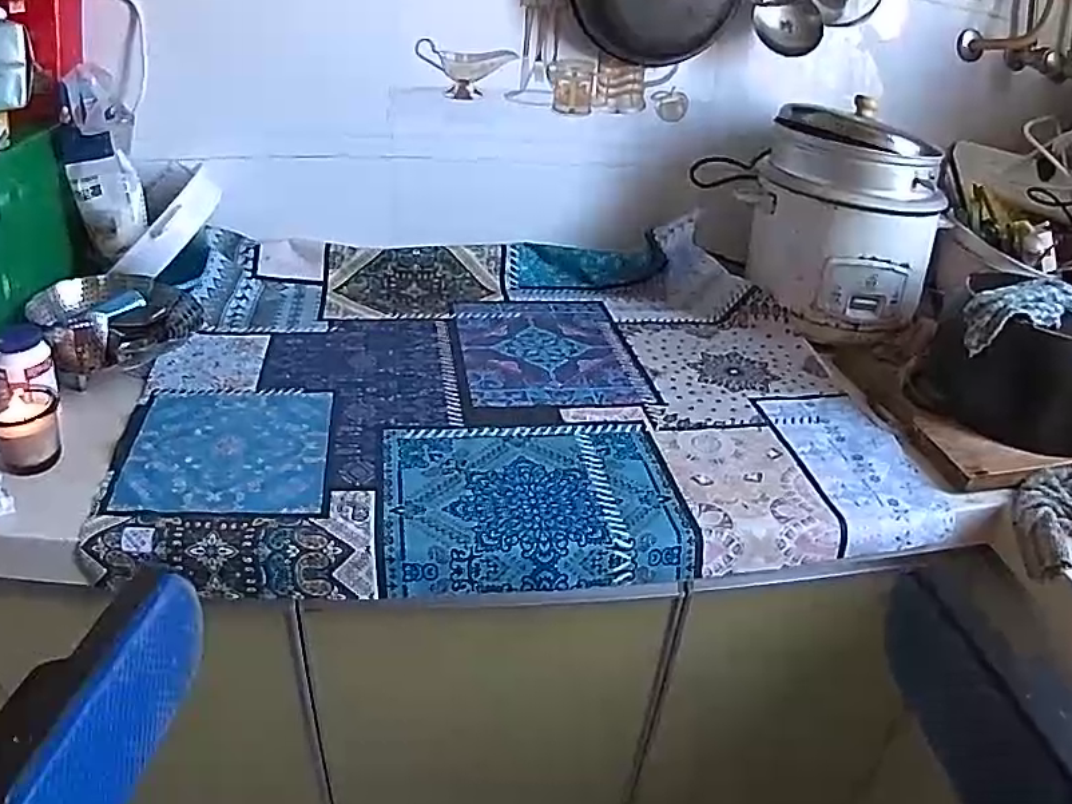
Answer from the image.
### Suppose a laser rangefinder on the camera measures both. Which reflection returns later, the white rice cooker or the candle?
the white rice cooker

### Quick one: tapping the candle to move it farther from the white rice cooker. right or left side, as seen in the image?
right

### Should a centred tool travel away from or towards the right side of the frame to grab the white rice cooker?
towards

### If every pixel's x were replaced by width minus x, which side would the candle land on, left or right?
right

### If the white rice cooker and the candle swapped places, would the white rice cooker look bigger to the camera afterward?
yes

